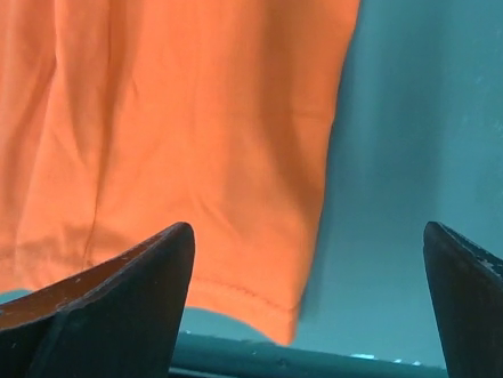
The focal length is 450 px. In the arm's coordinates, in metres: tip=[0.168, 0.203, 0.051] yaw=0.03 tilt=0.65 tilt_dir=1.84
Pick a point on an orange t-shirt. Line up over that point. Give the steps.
Orange t-shirt: at (151, 40)
Spot straight below the gripper: (323, 200)
Offset right in the picture ≈ -0.069 m
Offset up in the picture ≈ 0.063 m
Picture right, in the arm's axes = (cos(yaw), sin(yaw)) = (cos(0.03), sin(0.03)) = (1.000, 0.030)
Picture up, in the arm's axes = (-sin(yaw), cos(yaw)) = (-0.030, 1.000)
Move = offset right × picture right + offset up × picture up = -0.069 × (1.000, 0.030) + 0.063 × (-0.030, 1.000) = (-0.071, 0.061) m
New position = tip + move = (0.168, 0.203) + (-0.071, 0.061) = (0.097, 0.264) m
Distance to move = √((-0.071)² + 0.061²) = 0.094 m
Lined up before moving (within 0.02 m)? 0.094 ≥ 0.02, so no
